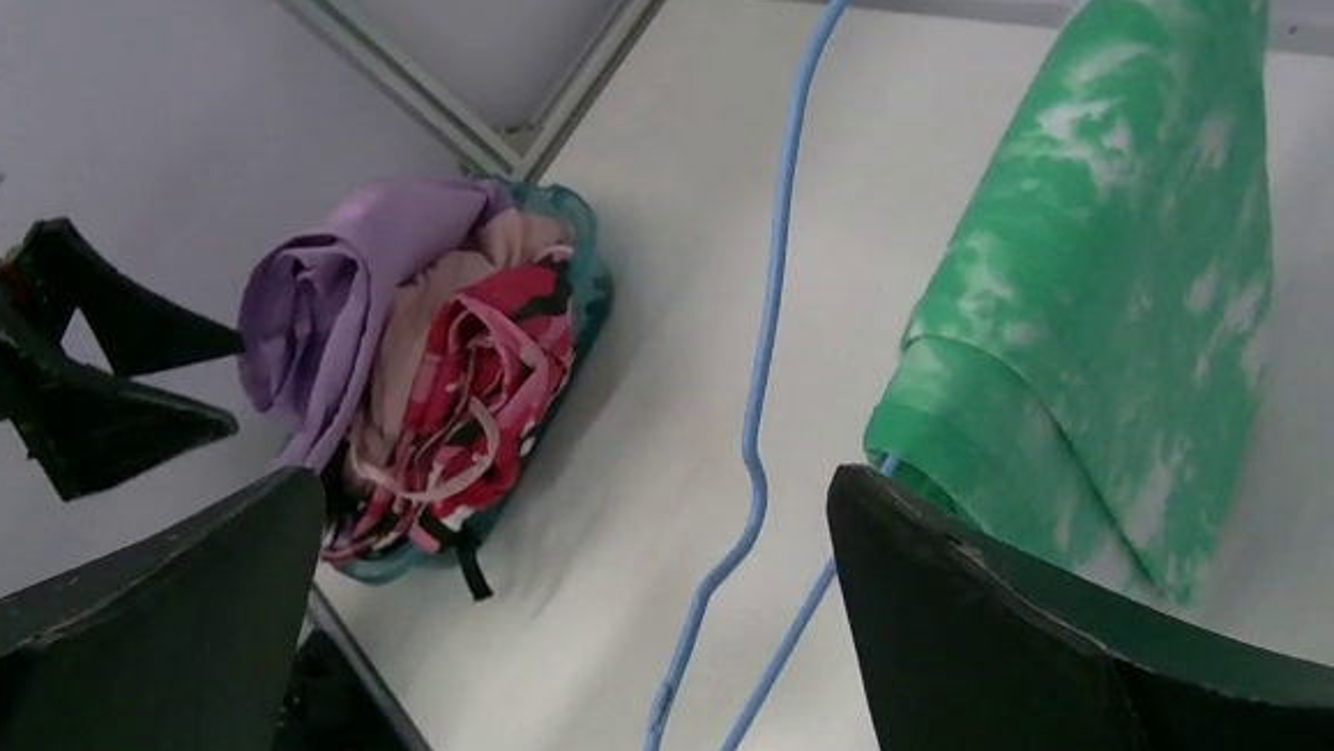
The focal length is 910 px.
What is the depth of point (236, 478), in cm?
93.7
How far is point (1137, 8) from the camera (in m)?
0.27
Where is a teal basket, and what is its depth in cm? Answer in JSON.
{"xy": [558, 203], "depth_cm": 76.3}
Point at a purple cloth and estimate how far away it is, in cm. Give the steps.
Pixel: (316, 296)
Edge pixels: (260, 408), (423, 180)
Span in the image = √((423 - 260)² + (408 - 180)²) = 280 px
Actual span ≈ 20.4 cm
Distance = focal length × actual span / span in the image = 910 × 20.4 / 280 = 66.3 cm
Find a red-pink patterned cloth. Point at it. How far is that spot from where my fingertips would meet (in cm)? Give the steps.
Where the fingertips would meet: at (573, 478), depth ≈ 14.9 cm
Red-pink patterned cloth: at (501, 337), depth ≈ 60.6 cm
Forward = object depth - fingertip depth = 60.6 - 14.9 = 45.7 cm
Right of the fingertips ≈ -6.0 cm
Down from the fingertips ≈ -3.2 cm
Total distance = √(forward² + right² + down²) = √(45.7² + (-6.0)² + (-3.2)²) = 46.2 cm
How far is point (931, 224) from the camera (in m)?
0.63
